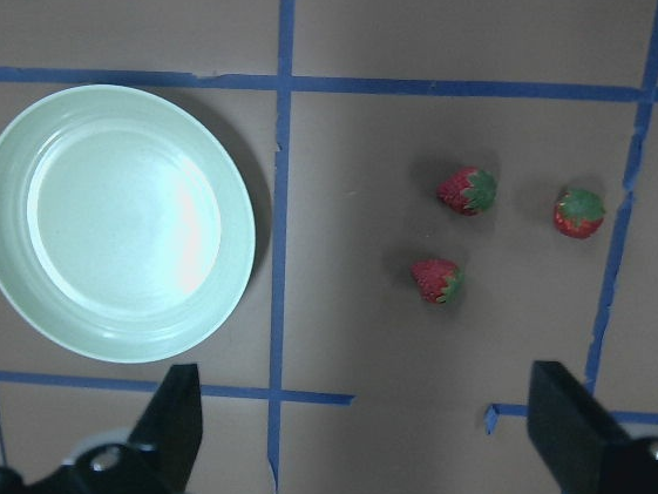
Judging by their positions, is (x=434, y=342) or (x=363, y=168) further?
(x=434, y=342)

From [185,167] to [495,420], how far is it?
0.298 m

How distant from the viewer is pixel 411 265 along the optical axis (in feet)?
1.302

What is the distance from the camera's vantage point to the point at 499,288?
15.66 inches

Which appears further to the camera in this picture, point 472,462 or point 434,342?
point 472,462

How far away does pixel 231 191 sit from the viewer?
373mm

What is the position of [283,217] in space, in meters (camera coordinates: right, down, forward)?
(-0.033, -0.021, 0.393)

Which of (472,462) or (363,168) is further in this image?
(472,462)

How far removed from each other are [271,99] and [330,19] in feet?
0.210

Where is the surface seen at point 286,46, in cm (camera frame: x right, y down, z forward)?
(-2.8, -13.3, 36.1)

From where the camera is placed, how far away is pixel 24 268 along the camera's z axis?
0.399m

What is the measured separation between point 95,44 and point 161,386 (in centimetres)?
31.6

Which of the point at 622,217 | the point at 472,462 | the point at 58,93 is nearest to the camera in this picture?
the point at 58,93

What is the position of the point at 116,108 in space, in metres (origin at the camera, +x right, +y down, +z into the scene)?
(-0.141, -0.092, 0.363)

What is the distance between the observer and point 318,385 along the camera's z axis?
0.428 m

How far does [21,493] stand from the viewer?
0.314 feet

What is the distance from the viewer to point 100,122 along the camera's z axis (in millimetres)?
370

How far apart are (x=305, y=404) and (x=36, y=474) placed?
0.246 metres

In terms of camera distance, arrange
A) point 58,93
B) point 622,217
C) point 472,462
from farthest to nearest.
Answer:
point 472,462 > point 622,217 > point 58,93

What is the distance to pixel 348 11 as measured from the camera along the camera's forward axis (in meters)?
0.353

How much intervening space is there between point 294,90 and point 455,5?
0.381 ft

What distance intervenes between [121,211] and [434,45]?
9.62 inches

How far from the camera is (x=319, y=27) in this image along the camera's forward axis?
0.357 m
